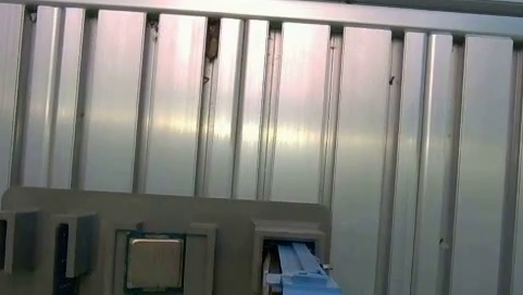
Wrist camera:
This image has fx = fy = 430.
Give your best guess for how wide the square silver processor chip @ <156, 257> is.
31 mm or so.

